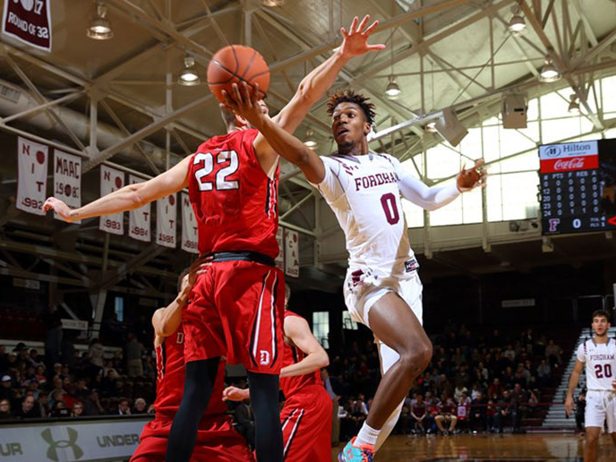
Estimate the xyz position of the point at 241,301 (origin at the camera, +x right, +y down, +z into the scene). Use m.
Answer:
(-0.28, 0.30, 3.86)

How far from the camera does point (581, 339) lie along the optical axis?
1097 inches

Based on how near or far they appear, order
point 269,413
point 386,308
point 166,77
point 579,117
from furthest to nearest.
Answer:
point 579,117 → point 166,77 → point 386,308 → point 269,413

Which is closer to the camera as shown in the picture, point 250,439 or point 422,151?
point 250,439

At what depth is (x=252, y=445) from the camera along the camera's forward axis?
17.7 ft

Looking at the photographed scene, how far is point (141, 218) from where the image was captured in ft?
60.3

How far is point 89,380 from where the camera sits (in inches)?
800

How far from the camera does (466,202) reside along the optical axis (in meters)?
27.3

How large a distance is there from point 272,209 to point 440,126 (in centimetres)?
1540

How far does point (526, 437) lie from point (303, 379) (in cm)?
1505

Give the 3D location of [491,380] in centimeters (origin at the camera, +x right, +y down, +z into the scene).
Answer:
(520, 422, 2500)

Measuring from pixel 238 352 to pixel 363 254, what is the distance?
1.19 metres

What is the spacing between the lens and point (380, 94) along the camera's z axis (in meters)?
23.3

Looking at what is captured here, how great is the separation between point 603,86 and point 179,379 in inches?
952

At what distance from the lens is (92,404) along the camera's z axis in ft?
55.8

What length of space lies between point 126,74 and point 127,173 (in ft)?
6.48

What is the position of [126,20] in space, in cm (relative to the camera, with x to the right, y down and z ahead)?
(-316, -369, 1593)

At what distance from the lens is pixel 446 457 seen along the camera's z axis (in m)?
12.1

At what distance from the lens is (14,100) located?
56.4ft

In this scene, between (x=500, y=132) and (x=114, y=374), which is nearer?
(x=114, y=374)

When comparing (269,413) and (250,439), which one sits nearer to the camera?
(269,413)

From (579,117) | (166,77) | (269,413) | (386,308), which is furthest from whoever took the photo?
(579,117)

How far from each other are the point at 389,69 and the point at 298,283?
10809mm
